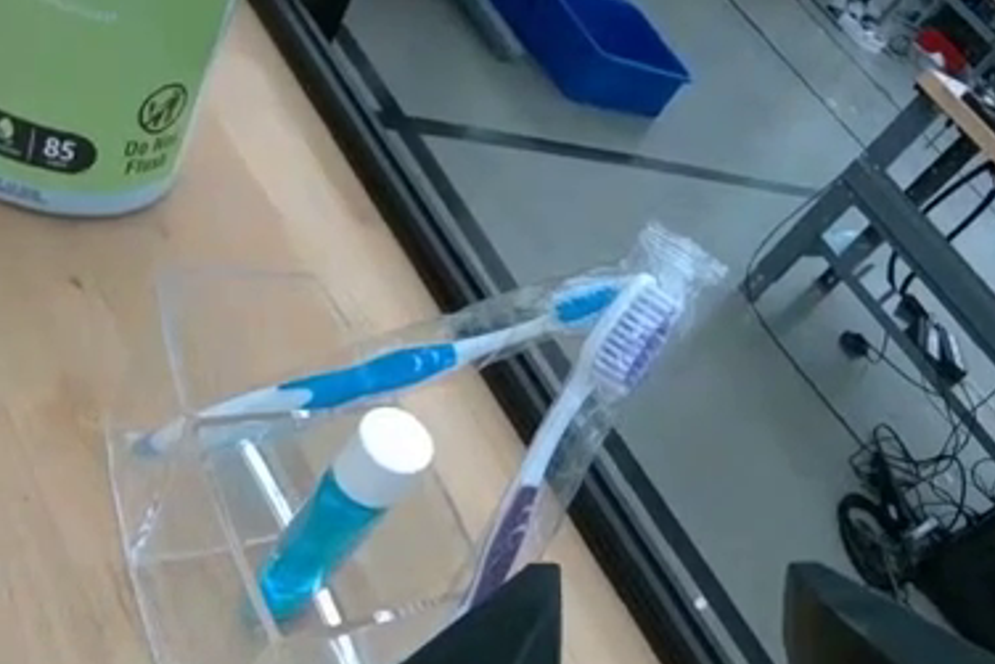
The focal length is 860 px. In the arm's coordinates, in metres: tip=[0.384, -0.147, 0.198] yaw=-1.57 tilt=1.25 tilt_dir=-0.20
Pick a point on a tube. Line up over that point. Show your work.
Tube: pixel (334, 509)
Where the gripper would land: below the picture
Error right in the picture: about -0.025 m
Error up in the picture: about 0.104 m
Picture right, in the arm's axes = (cos(yaw), sin(yaw)) = (cos(-1.57), sin(-1.57)) = (0.001, -1.000)
Picture up, in the arm's axes = (-sin(yaw), cos(yaw)) = (1.000, 0.001)
Move = error right * picture right + error up * picture up = -0.025 * (0.001, -1.000) + 0.104 * (1.000, 0.001) = (0.104, 0.025) m
New position = tip + move = (0.384, -0.147) + (0.104, 0.025) = (0.488, -0.122) m
Distance to move = sqrt(0.104^2 + 0.025^2) = 0.107 m
Lined up before the move (within 0.02 m)? 0.107 >= 0.02, so no
